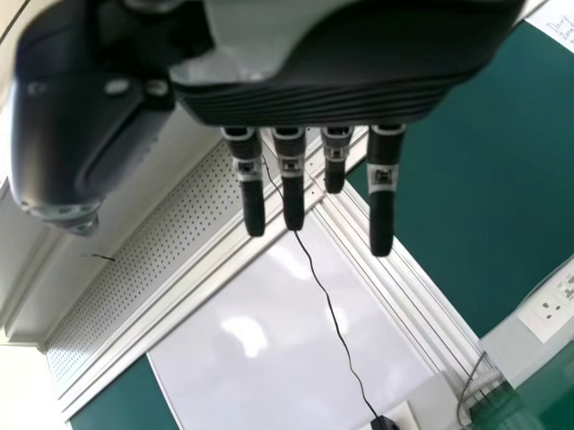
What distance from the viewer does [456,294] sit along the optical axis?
626 mm

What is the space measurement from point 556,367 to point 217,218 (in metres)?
0.83

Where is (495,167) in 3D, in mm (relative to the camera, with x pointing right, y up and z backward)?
(397, 100, -645)

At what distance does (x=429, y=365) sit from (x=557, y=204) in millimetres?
411

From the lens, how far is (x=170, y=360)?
850 mm

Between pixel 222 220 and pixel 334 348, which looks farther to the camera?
pixel 222 220

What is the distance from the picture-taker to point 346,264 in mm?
735

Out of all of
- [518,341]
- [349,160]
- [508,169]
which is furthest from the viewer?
[349,160]

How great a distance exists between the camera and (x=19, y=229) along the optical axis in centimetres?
72.5

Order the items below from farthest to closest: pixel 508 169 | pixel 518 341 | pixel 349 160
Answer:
pixel 349 160, pixel 508 169, pixel 518 341

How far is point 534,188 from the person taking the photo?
0.60m

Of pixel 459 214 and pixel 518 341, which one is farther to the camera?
pixel 459 214

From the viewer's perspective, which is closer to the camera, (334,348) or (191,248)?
(334,348)

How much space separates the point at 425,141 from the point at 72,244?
3.357 ft

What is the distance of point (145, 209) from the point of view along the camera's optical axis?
3.214 feet

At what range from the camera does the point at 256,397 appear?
0.73 m

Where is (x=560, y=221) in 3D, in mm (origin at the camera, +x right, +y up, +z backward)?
(499, -12, -554)

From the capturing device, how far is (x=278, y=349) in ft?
2.43

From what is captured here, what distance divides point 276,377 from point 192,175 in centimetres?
61.7

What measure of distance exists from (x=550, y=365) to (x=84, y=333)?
4.354ft

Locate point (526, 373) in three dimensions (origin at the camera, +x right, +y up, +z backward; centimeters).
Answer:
(36.6, -26.3, -45.7)

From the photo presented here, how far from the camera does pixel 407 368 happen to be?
624 mm

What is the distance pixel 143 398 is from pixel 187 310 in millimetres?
330
